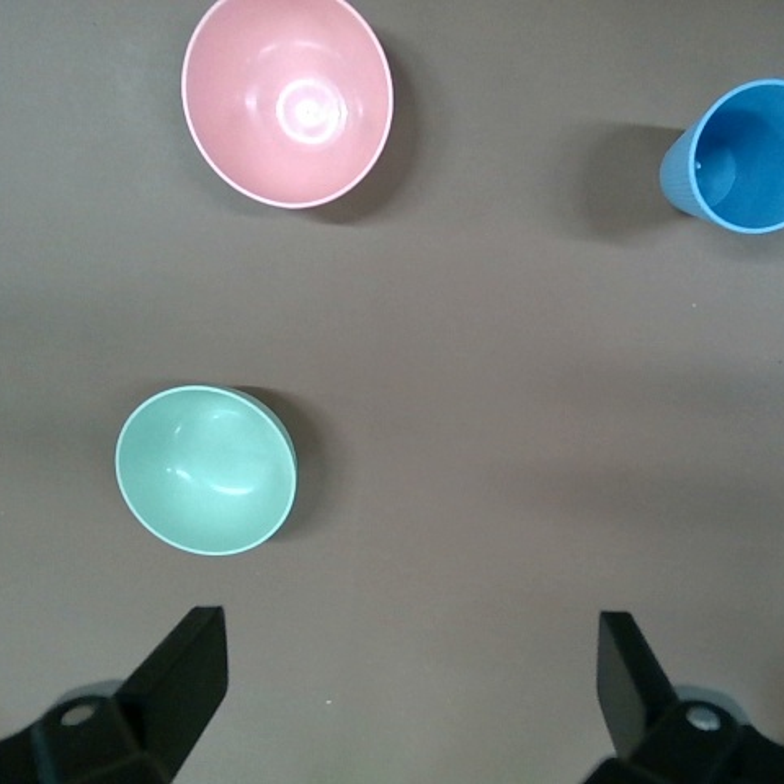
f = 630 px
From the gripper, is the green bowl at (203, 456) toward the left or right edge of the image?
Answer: left
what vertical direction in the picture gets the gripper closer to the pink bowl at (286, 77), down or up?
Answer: up
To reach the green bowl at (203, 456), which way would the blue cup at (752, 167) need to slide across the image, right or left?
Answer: left
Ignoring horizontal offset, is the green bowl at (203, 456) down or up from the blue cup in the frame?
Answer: down
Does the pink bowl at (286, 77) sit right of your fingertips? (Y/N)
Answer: N
